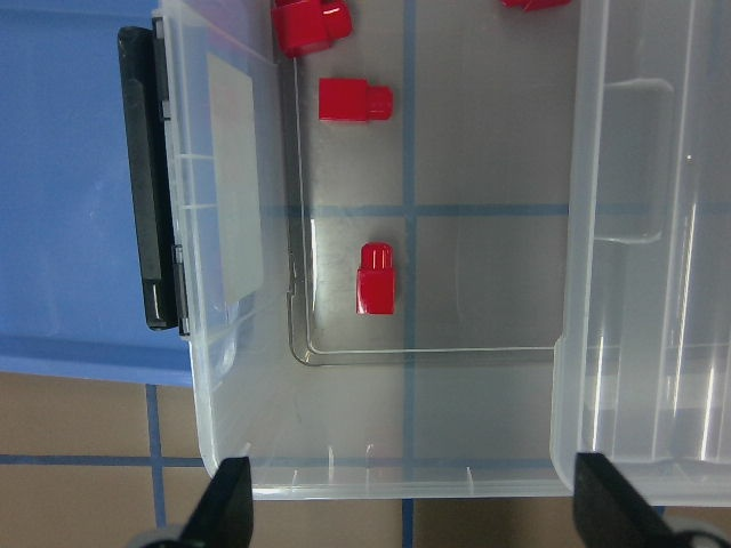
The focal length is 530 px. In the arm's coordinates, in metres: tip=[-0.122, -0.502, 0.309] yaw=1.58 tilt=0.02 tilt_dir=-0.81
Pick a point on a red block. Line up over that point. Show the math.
Red block: pixel (377, 274)
Where the gripper would land: (391, 303)
Gap right in the image ~ -0.011 m
Gap up in the image ~ 0.024 m
Image right, in the arm's axes = (cos(yaw), sin(yaw)) = (cos(1.58), sin(1.58)) = (-0.009, 1.000)
Image up, in the arm's axes = (-sin(yaw), cos(yaw)) = (-1.000, -0.009)
Move = gap right * image right + gap up * image up = -0.011 * (-0.009, 1.000) + 0.024 * (-1.000, -0.009) = (-0.024, -0.011) m
New position = tip + move = (-0.122, -0.502) + (-0.024, -0.011) = (-0.146, -0.513) m
Length of the move = sqrt((-0.024)**2 + (-0.011)**2) = 0.026 m
Lined up before the move (within 0.02 m)? 0.026 >= 0.02, so no
